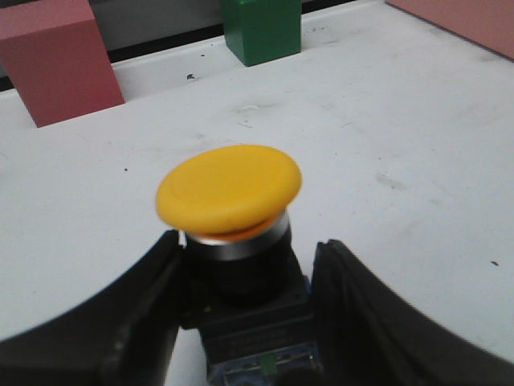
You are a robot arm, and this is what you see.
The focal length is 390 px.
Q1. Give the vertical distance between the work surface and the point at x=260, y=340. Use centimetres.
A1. Its height is 3.3 cm.

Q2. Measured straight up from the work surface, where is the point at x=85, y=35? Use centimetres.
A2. Its height is 5.1 cm.

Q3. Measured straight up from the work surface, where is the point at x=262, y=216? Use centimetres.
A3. It's 6.8 cm up.

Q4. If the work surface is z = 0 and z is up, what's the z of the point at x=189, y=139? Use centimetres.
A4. It's 0.0 cm up.

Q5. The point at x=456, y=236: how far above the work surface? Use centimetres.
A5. It's 0.0 cm up.

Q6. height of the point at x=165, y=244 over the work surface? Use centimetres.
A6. Its height is 5.5 cm.

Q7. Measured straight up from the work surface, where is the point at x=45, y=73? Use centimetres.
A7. It's 3.4 cm up.

